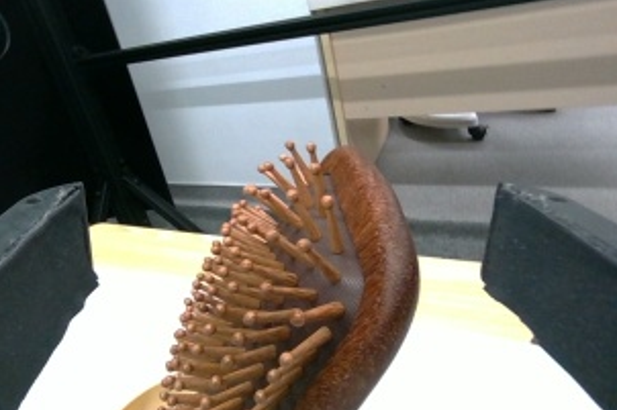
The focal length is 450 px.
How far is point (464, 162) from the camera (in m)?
1.59
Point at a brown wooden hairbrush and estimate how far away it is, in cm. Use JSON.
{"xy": [295, 319], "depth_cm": 8.7}
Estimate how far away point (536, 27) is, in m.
1.06
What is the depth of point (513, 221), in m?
0.09
